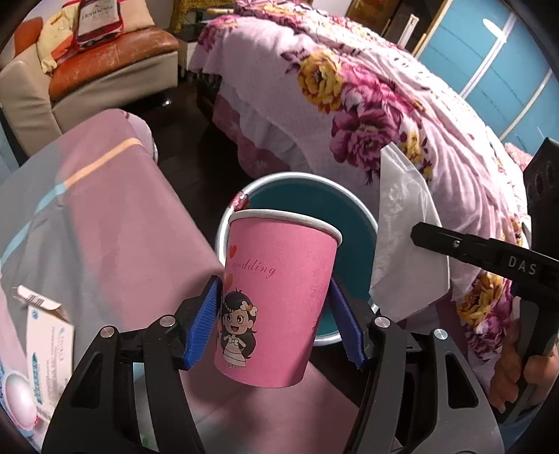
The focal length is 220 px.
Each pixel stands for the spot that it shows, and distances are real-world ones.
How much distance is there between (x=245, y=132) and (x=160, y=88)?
715 millimetres

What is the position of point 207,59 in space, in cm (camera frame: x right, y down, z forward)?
(-18.1, -45.7, 43.3)

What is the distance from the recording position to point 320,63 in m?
0.300

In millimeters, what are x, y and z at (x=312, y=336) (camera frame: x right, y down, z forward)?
(19, 54, 96)

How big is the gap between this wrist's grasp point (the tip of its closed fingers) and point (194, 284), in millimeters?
71

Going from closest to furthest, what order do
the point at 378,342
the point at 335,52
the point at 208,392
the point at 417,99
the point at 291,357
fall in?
the point at 378,342, the point at 291,357, the point at 208,392, the point at 417,99, the point at 335,52

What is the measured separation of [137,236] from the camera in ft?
0.535

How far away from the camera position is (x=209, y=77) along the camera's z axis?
19.23 inches

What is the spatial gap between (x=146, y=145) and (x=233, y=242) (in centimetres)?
41.6

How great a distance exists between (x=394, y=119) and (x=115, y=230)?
39.2 centimetres

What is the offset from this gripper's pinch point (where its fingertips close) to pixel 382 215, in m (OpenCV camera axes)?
(0.089, -0.044, 0.028)

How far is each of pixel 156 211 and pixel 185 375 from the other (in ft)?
0.473

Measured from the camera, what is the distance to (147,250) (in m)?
0.161

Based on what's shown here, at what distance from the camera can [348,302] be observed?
0.090m

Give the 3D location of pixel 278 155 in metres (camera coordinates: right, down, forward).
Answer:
(0.012, -0.179, 0.512)

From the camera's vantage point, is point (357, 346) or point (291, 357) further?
point (291, 357)

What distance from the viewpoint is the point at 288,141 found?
0.447 meters

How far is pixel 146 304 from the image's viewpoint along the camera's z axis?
0.142 metres

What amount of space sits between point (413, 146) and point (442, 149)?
0.183ft

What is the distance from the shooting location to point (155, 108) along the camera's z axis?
0.944m

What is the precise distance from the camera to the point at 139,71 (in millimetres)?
622

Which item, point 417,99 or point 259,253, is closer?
point 259,253

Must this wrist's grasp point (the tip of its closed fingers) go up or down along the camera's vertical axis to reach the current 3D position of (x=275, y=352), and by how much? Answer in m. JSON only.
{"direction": "down", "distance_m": 0.022}

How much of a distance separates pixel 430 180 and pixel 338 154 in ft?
0.538

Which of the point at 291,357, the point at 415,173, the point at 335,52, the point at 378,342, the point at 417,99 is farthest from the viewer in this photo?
the point at 335,52

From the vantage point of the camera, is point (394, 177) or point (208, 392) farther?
point (394, 177)

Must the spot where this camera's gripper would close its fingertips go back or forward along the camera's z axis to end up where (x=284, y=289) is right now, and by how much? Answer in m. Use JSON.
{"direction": "back", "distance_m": 0.040}
